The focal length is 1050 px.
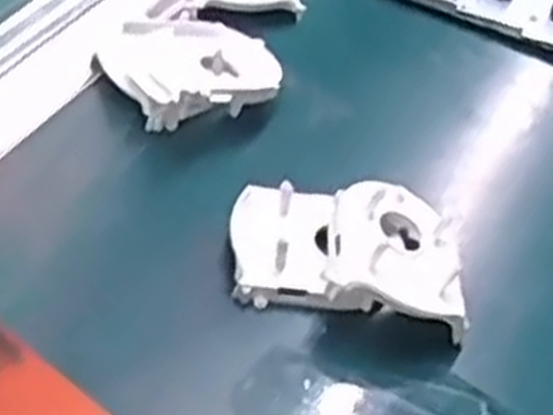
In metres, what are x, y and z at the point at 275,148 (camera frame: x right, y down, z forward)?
(0.000, -0.031, 0.557)

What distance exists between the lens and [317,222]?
502 mm

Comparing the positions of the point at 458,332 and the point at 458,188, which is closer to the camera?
the point at 458,332

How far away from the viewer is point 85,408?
1.150ft

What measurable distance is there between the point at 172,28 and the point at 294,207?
0.432 ft

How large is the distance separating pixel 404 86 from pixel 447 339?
0.572 feet

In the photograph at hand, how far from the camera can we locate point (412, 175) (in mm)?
569

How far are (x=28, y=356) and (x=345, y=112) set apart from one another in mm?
261

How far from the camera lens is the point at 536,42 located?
640mm

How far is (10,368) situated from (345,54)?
0.310 meters

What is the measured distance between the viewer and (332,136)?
566mm

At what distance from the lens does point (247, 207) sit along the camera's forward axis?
1.640 feet

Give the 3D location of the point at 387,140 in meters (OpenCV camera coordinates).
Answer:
(0.060, -0.037, 0.571)

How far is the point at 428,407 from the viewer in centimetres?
45.1

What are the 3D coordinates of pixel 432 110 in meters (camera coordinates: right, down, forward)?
(0.088, -0.054, 0.589)

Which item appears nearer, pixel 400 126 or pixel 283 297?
pixel 283 297

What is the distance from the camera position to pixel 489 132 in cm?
59.2

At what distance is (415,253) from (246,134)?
12.4 cm

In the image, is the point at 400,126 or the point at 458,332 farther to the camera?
the point at 400,126

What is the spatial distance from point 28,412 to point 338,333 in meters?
0.173

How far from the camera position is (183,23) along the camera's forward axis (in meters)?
0.574
